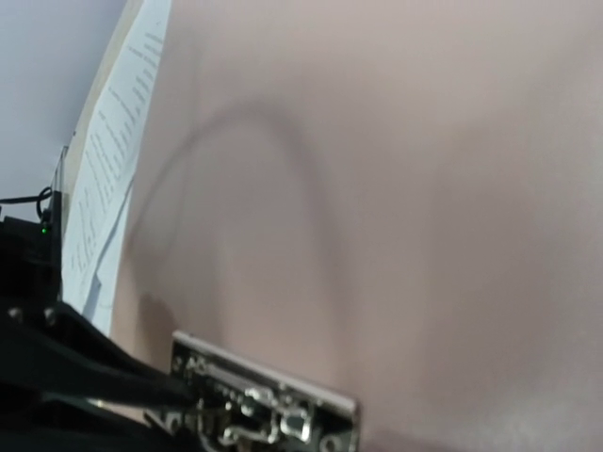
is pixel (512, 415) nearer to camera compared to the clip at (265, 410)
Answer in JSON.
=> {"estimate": true}
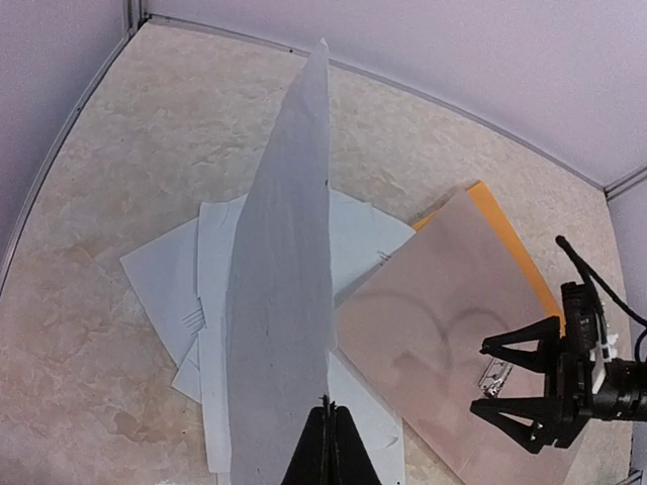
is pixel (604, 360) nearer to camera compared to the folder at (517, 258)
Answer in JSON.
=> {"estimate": true}
